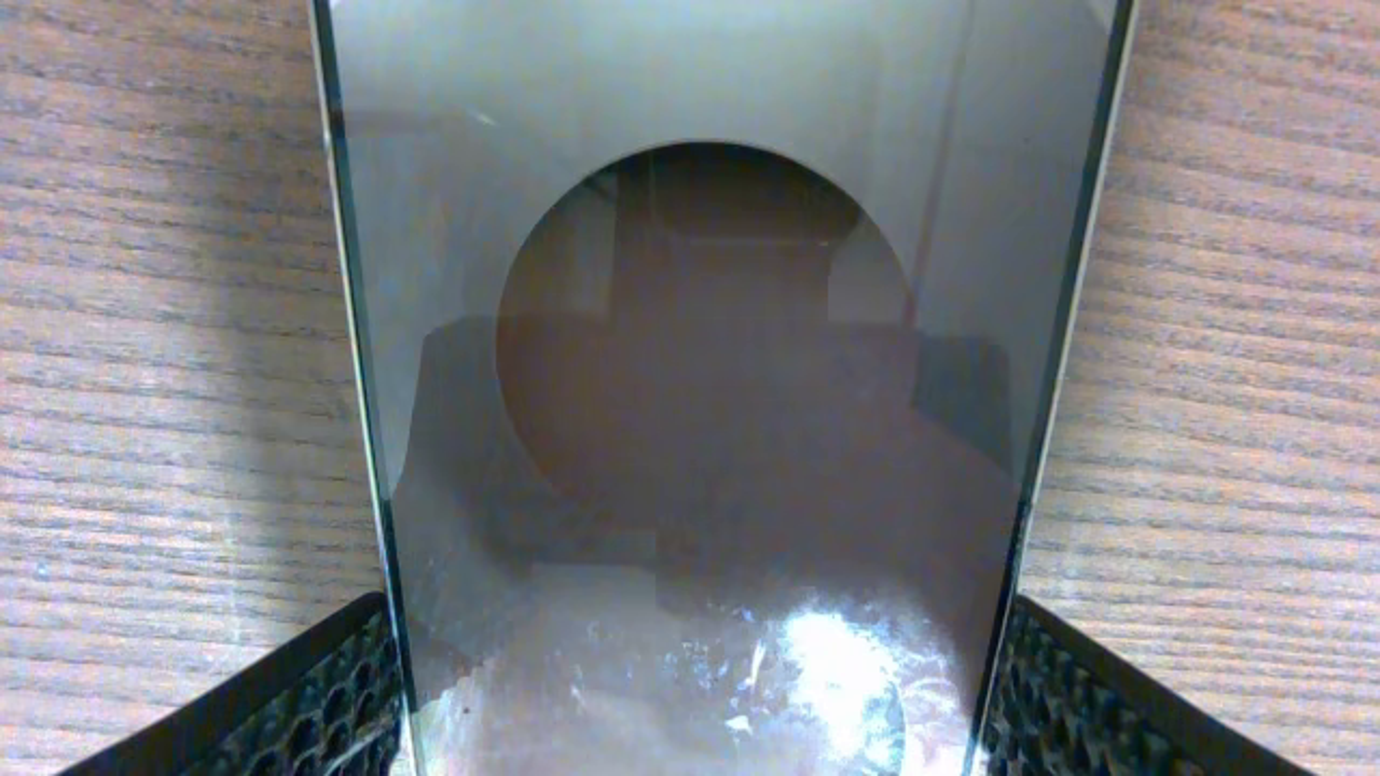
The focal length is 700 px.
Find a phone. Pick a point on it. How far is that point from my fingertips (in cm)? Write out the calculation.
Where the fingertips would meet: at (689, 637), depth ≈ 9.5 cm
Phone: at (716, 212), depth ≈ 8.0 cm
Ahead = object depth − fingertip depth = 8.0 − 9.5 = -1.5 cm
Right of the fingertips ≈ 0.3 cm
Down from the fingertips ≈ -5.4 cm
Total distance = √(ahead² + right² + down²) = √((-1.5)² + 0.3² + (-5.4)²) = 5.6 cm
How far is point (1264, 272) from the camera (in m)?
0.089
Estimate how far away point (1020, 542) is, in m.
0.097
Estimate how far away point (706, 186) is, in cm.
7.9
